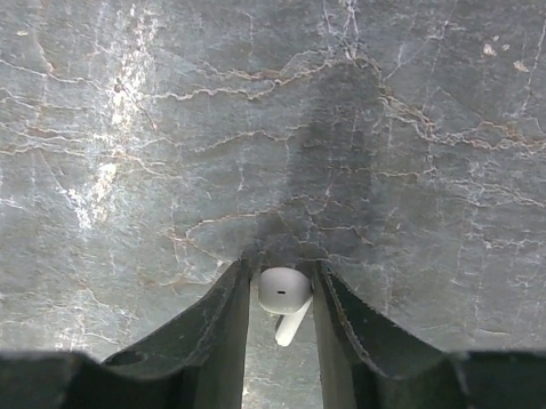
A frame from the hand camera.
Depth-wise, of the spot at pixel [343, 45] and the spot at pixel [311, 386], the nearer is the spot at pixel [343, 45].
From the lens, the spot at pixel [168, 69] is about 13.0 cm away.
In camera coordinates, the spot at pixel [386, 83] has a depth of 12.9 cm.
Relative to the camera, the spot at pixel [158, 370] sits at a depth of 6.7 cm.
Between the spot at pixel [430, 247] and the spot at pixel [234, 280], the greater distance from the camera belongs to the spot at pixel [430, 247].
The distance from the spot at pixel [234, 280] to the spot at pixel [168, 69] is 6.4 cm.
